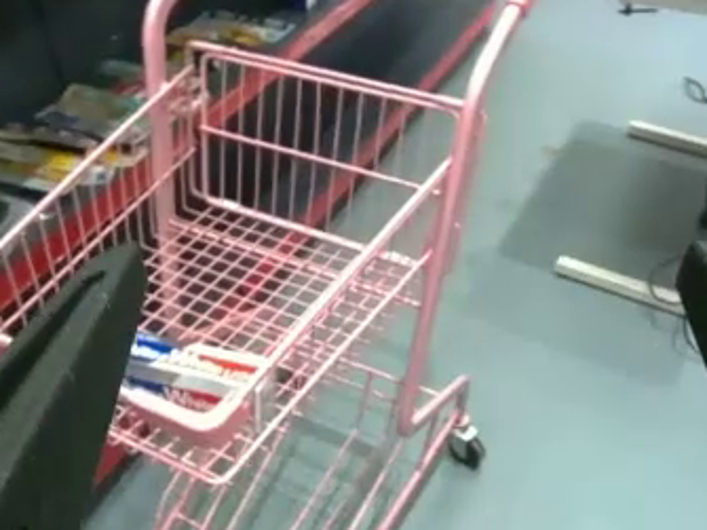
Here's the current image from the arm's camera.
### Tell me the distance from the viewpoint to the surface at (66, 32).
1.30 m

### Tell me how far into the scene the toothpaste box at (188, 381) sits, measured from the camera.
0.62 m

### Judging from the image, how far is the surface at (1, 184) from the toothpaste box at (188, 381)?
0.64 m

### Which is closer to where the photo was taken from, the surface at (636, 273) or the surface at (591, 121)?
The surface at (636, 273)

